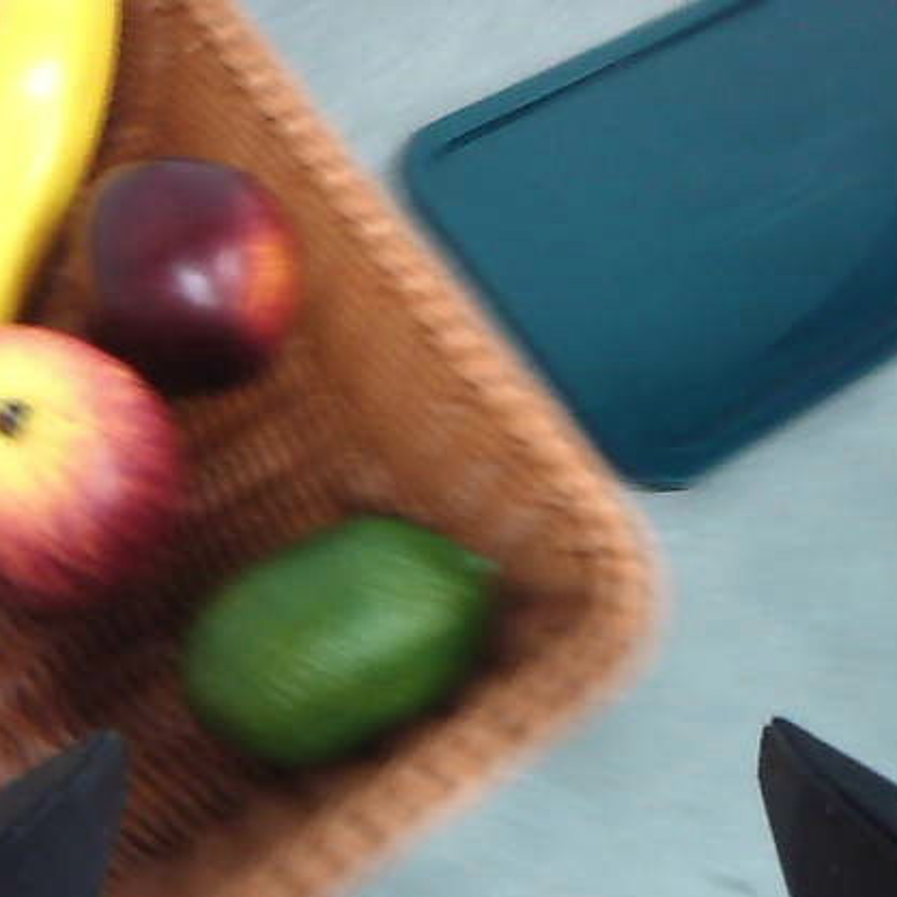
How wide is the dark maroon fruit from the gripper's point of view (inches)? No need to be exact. Around 2 in
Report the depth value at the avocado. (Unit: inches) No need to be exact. Around 10 in
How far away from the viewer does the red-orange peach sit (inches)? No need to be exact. Around 10 in
